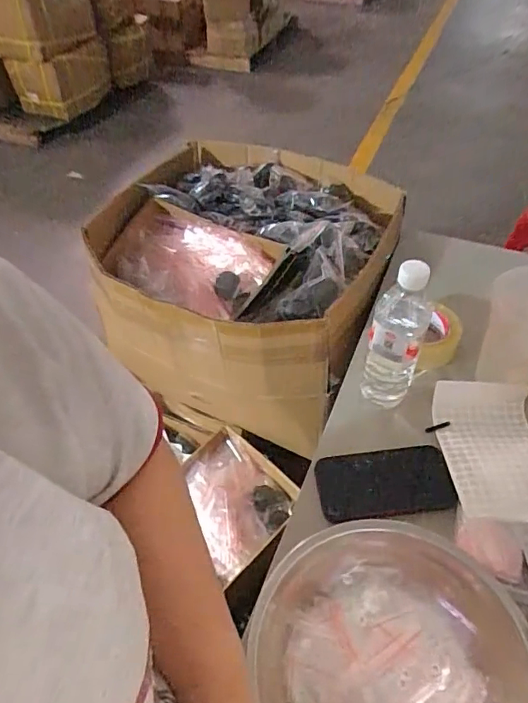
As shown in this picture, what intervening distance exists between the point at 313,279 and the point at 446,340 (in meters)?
0.23

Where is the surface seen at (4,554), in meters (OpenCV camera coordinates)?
(-0.104, 0.081, 0.203)

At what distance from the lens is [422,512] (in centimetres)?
59.9

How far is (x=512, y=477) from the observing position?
0.61 metres

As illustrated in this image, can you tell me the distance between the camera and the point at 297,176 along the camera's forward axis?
1.12 metres

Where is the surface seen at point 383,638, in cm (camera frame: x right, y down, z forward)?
(11.6, 28.0, 49.4)

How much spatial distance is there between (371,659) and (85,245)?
733mm

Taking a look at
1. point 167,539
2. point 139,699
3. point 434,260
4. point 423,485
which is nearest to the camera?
point 139,699

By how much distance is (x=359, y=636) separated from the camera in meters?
0.50

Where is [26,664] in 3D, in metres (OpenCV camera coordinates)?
(-0.094, 0.123, 0.200)

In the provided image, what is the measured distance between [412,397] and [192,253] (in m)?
0.49

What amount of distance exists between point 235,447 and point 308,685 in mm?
589

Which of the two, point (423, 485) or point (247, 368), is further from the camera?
point (247, 368)

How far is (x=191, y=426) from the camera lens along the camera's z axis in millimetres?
1185

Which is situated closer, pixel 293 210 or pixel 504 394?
pixel 504 394

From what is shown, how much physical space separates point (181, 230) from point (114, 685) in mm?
883

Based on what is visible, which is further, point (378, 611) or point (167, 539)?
point (378, 611)

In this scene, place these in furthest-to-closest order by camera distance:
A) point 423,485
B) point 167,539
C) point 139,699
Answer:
point 423,485 > point 167,539 > point 139,699

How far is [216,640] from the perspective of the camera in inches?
13.59

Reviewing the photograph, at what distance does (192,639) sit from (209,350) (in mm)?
530

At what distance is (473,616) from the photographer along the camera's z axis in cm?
48.4

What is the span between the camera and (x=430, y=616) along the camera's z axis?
0.50 metres

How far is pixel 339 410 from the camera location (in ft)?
2.25
